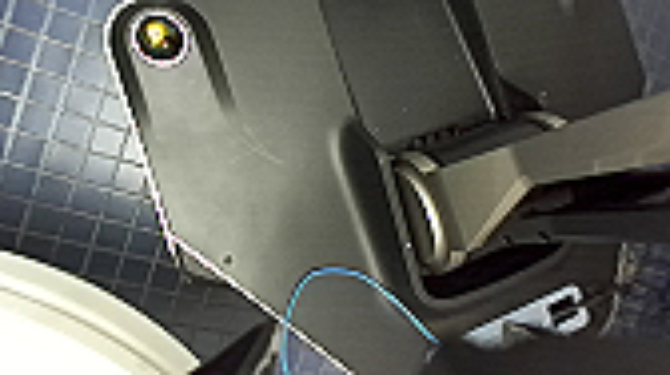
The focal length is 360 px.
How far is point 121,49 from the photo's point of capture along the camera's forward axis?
0.351 m

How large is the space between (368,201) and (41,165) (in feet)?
1.812

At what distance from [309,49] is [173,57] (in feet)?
0.458

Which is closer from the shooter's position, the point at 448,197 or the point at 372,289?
the point at 448,197

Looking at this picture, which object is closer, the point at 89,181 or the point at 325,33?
the point at 325,33

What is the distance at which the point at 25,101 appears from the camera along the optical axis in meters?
0.570

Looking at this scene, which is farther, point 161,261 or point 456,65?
point 161,261

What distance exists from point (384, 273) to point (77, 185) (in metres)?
0.534

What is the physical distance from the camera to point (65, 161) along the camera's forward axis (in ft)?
1.929

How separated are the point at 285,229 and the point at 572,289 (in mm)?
370

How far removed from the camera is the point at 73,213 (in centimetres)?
59.5

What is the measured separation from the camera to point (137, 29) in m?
0.346

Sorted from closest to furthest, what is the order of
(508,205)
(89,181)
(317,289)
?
1. (508,205)
2. (317,289)
3. (89,181)

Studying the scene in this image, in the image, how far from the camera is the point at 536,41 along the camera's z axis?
45.3 cm

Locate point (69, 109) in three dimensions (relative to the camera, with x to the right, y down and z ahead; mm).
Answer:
(-429, -145, 586)

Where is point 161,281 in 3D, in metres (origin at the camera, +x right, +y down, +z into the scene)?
(-0.300, 0.150, 0.635)

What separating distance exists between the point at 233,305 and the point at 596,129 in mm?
628

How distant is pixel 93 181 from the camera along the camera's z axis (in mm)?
600

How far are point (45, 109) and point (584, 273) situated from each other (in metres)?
0.833

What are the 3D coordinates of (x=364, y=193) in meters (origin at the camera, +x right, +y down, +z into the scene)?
(0.037, -0.004, 0.380)

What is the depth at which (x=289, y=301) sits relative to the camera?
1.206ft

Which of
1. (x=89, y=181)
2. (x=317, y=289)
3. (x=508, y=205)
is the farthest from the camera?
(x=89, y=181)

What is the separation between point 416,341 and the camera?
39.8 centimetres
